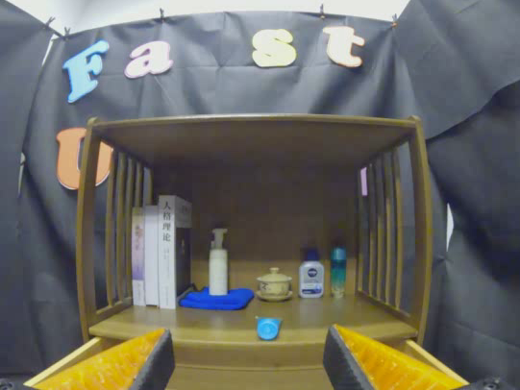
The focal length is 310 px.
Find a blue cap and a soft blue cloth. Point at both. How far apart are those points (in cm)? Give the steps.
Blue cap: at (269, 324), depth: about 43.5 cm
Soft blue cloth: at (196, 300), depth: about 62.5 cm
Offset across the image: about 14.7 cm
Depth offset = 62.5 - 43.5 = 19.0 cm
Distance = sqrt(offset across the image^2 + depth offset^2) = sqrt(14.7^2 + 19.0^2) = 24.0 cm
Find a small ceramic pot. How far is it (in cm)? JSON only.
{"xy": [273, 283], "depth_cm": 68.4}
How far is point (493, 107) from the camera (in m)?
0.666
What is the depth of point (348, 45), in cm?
120.3
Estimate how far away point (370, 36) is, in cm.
121.2
